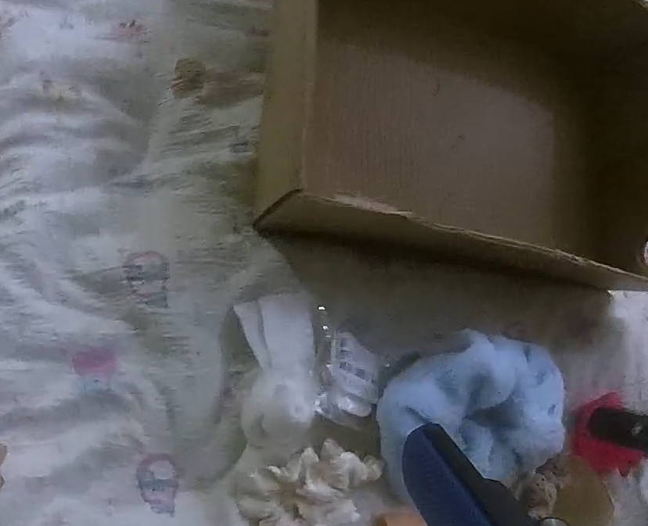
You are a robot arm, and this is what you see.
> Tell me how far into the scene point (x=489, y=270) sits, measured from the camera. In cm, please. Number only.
27.5
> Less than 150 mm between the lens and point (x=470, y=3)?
nope
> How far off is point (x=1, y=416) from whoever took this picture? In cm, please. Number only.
16.3
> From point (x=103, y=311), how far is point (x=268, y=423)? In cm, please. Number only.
9.0
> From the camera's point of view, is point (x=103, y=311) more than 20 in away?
nope
